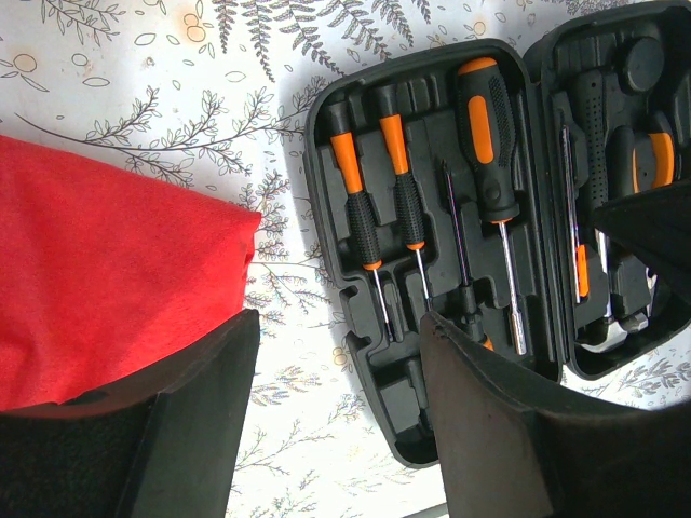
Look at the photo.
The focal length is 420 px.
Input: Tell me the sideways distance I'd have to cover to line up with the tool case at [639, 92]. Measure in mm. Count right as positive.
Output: +213
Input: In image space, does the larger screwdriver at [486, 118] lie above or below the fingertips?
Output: above
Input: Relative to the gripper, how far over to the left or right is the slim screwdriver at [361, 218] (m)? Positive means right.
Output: +0.011
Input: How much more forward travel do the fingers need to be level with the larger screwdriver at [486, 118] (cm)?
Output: 13.8
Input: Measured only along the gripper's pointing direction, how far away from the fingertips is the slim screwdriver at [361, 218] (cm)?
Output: 8.9
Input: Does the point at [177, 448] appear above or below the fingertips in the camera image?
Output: below
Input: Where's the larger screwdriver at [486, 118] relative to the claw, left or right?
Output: right
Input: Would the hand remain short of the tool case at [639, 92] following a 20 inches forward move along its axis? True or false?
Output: false
